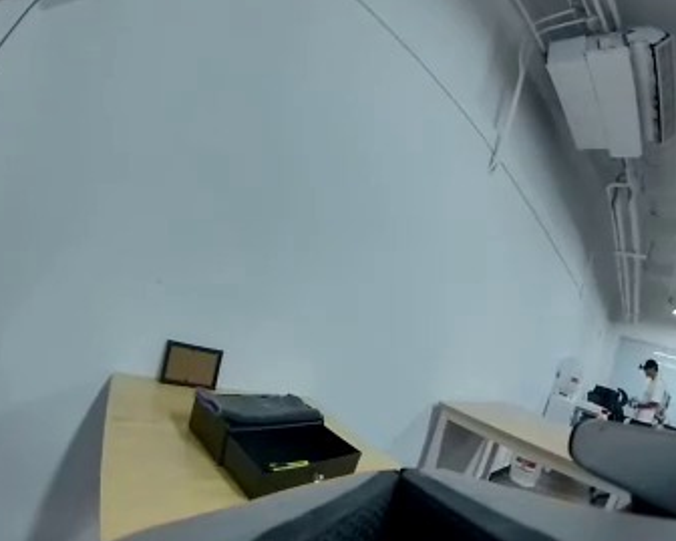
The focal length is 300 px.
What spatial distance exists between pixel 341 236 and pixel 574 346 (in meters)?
3.573

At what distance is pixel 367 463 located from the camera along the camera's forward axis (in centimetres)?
59.6

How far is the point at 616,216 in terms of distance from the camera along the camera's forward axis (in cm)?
220.2

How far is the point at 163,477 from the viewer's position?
1.197ft

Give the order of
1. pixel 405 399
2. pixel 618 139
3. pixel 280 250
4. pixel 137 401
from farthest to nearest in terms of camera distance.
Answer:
pixel 618 139
pixel 405 399
pixel 280 250
pixel 137 401

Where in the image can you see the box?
[268, 433]

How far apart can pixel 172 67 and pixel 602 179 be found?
152.21 inches

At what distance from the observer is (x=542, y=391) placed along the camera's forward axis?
2.362 metres

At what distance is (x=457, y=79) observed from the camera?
1.288 meters

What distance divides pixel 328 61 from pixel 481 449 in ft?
7.721

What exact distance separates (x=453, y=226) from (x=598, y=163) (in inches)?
101.54

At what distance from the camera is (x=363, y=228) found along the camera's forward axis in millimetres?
1059

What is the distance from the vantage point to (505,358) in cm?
179.0

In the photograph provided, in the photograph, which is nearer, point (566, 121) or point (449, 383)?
point (449, 383)

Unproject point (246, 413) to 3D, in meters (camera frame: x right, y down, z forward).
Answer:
(-0.175, 0.255, 0.516)

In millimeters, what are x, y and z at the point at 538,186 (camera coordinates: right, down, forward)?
(1393, -652, 1869)

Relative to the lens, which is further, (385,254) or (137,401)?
(385,254)

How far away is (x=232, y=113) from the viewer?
798 mm
